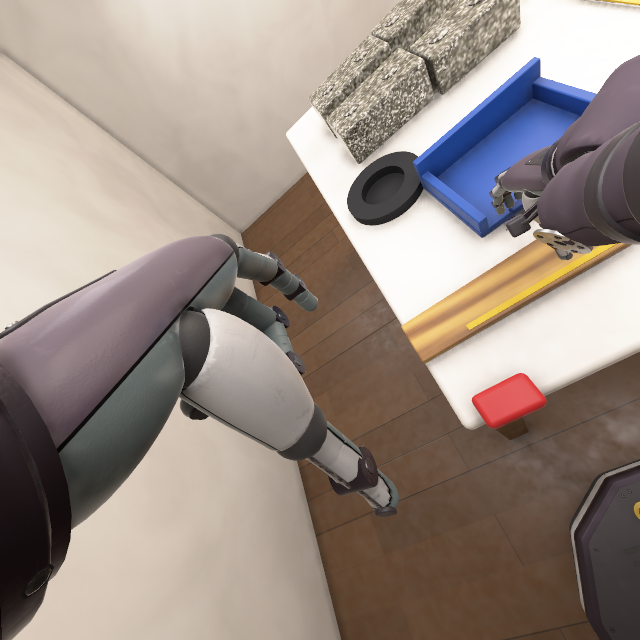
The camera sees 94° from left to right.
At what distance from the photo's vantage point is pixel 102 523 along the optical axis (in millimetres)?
751

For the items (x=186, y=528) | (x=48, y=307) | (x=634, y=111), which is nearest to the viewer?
(x=48, y=307)

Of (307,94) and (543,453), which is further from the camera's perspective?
(307,94)

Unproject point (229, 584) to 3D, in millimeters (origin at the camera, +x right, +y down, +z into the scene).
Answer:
(-278, 813, 908)

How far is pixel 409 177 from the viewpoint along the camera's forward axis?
0.726 m

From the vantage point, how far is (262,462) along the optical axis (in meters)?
1.301

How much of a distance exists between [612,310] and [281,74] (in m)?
2.227

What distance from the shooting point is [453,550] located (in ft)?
3.340

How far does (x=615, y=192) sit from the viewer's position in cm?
17.3

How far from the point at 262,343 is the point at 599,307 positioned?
56.8cm

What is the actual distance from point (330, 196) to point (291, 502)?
49.57 inches

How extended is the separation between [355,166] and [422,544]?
1323mm

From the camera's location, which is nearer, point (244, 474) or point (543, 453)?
point (543, 453)

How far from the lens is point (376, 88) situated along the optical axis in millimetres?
797

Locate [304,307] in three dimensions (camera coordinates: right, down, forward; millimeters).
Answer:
(-12, -9, 220)

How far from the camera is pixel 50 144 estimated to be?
1382 millimetres

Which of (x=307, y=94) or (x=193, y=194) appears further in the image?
(x=193, y=194)

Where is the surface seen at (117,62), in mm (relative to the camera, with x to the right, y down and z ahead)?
(-1115, -1418, 1627)

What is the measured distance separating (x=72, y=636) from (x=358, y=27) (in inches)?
112.00

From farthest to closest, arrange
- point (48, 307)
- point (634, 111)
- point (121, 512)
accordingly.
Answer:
point (121, 512) → point (634, 111) → point (48, 307)

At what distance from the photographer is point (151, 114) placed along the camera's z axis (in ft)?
6.030

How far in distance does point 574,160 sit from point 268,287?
1997mm

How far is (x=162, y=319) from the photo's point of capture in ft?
0.237
